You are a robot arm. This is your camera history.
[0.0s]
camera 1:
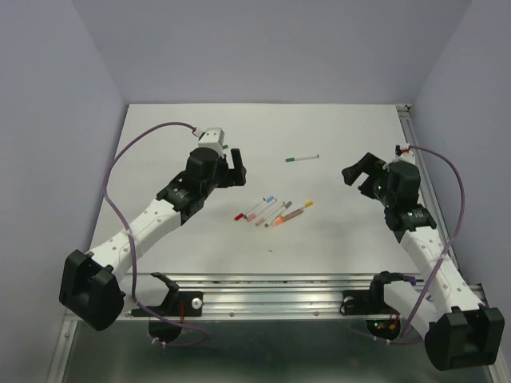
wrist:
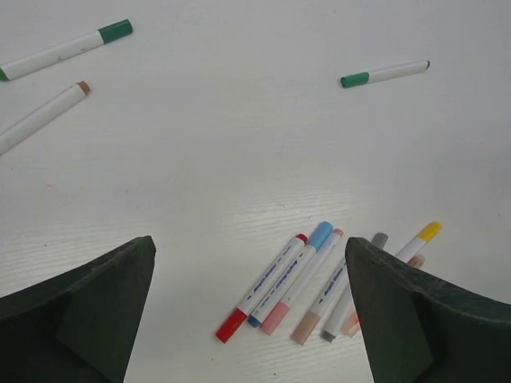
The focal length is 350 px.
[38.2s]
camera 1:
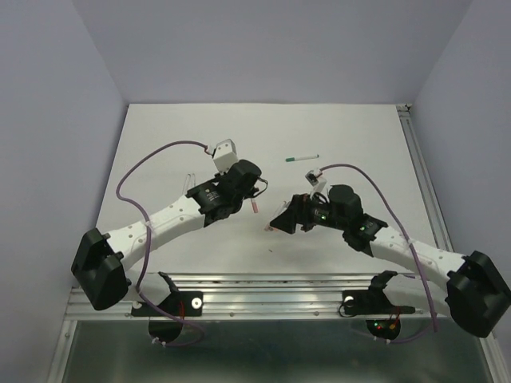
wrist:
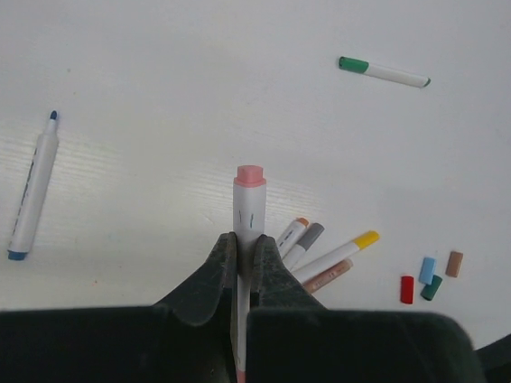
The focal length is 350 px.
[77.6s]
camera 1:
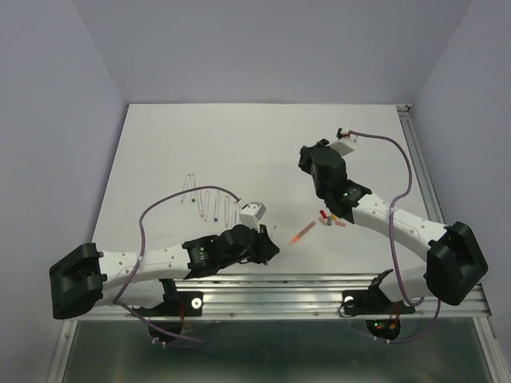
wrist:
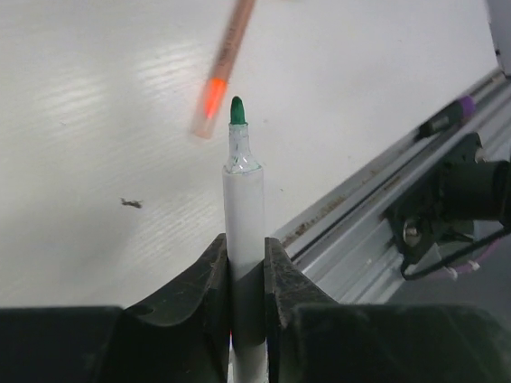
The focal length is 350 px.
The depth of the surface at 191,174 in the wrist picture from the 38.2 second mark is 307mm.
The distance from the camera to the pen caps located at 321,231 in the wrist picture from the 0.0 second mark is 346mm.
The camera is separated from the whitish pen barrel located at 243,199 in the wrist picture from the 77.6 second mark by 108mm.
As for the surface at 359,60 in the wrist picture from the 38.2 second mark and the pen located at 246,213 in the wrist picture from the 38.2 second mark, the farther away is the surface at 359,60 in the wrist picture from the 38.2 second mark.
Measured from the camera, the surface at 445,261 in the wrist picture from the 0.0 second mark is 381mm away.
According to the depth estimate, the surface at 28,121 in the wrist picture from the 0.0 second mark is 303mm from the camera.
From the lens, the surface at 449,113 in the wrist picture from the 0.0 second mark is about 425mm away.
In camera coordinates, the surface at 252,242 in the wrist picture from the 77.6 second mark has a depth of 113mm.
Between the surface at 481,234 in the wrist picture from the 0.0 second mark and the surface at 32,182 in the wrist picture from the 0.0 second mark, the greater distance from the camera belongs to the surface at 481,234 in the wrist picture from the 0.0 second mark.
